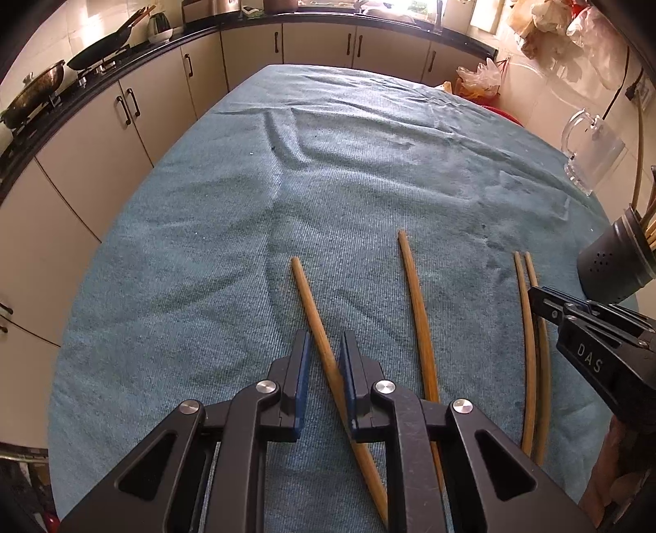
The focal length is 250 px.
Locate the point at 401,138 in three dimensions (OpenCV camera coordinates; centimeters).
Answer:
(7.8, -13.9, 22.6)

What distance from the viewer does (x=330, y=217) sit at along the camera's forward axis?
16.7 cm

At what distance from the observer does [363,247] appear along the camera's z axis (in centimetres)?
15.7

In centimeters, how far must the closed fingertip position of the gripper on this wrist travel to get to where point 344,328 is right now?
1.1

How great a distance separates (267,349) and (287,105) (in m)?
0.267

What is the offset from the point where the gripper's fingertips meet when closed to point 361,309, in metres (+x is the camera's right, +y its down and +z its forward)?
(0.020, -0.015, 0.007)

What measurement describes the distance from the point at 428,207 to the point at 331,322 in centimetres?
11.8

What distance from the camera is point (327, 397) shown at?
0.115 m

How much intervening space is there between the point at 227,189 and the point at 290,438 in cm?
17.0

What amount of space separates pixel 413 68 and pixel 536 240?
1257mm

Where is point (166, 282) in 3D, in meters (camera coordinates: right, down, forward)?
(-0.099, 0.006, 0.135)

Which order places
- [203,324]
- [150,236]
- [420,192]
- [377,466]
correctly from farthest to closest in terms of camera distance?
[420,192], [150,236], [203,324], [377,466]

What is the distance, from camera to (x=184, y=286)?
13.5cm

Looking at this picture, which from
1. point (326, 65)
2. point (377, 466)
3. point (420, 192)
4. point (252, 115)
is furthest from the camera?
point (326, 65)

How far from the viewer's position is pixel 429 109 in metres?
0.278

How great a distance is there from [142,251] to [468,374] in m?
0.227

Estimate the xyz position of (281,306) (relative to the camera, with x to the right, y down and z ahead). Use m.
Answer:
(-0.024, 0.018, 0.136)

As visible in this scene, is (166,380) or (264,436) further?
(166,380)

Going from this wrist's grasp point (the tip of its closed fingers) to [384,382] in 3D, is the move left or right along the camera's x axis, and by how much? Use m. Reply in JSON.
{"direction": "right", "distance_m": 0.021}

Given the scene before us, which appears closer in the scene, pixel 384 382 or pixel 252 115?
pixel 384 382

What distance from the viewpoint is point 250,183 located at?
178mm

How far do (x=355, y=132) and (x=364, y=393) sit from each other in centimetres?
23.3

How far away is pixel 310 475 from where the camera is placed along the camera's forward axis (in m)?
0.094

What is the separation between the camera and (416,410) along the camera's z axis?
6.6 centimetres

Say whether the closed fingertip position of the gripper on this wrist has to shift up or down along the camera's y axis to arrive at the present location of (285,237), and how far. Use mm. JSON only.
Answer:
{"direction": "up", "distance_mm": 58}

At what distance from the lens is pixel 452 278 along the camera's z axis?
0.152 meters
